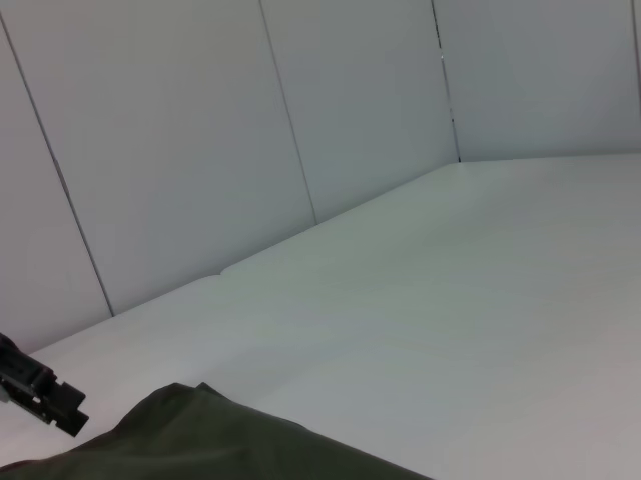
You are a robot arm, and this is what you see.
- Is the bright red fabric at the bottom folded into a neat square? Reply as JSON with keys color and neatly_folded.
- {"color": "dark green-grey", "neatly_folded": false}
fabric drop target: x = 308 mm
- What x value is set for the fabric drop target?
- 308 mm
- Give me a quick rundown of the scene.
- A mostly empty pale surface runs up to a backdrop of plain upright panels. Some dark fabric is bunched along the bottom edge, and a black jointed part pokes in from the left.
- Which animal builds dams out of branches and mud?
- The beaver
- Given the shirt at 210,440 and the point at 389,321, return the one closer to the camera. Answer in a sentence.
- From the camera's viewpoint, the closer of the shirt at 210,440 and the point at 389,321 is the shirt at 210,440.
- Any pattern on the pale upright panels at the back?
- They're plain, broken up only by thin dark seams between them.
